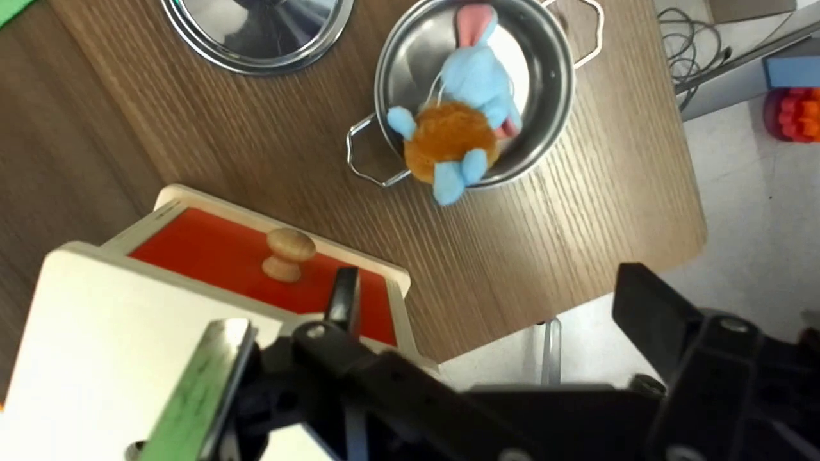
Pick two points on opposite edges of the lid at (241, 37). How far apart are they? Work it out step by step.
Real size ≈ 7.9 cm
Endpoints: (183, 37), (337, 37)
Size in the image = 337 - 183 = 154 px
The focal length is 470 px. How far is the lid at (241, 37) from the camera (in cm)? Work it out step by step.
Distance = focal length × real size / size in the image = 470 × 7.9 / 154 = 24.1 cm
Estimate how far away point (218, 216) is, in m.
0.256
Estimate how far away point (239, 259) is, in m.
0.219
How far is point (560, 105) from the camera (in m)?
0.242
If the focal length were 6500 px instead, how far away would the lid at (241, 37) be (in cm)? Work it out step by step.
Distance = focal length × real size / size in the image = 6500 × 7.9 / 154 = 333.4 cm
